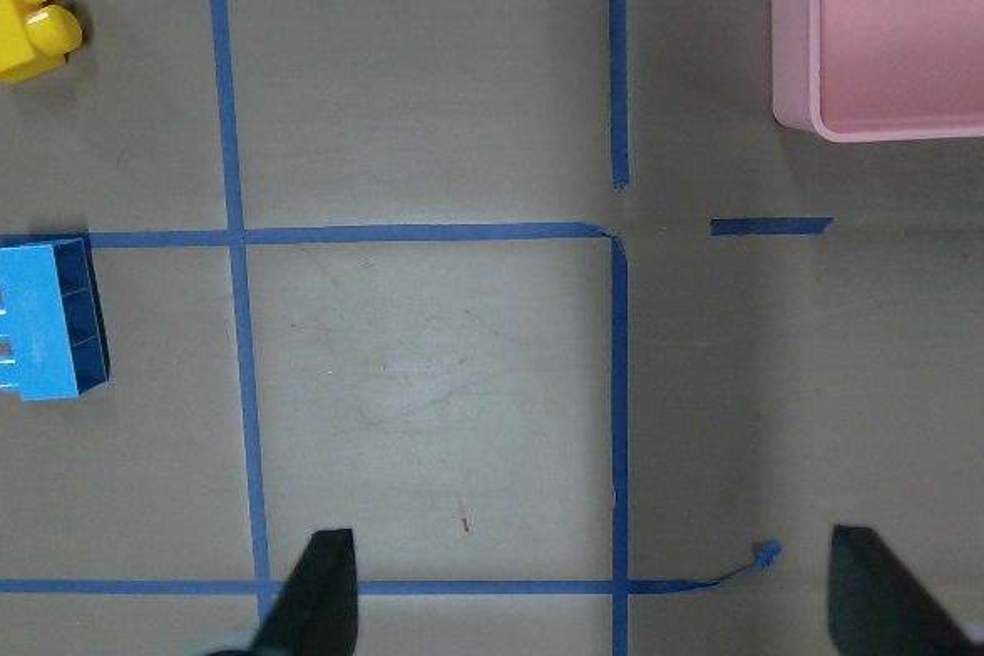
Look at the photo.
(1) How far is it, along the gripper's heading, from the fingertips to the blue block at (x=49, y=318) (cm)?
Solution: The blue block at (x=49, y=318): 30.1 cm.
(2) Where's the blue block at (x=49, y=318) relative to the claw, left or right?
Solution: I'm going with left.
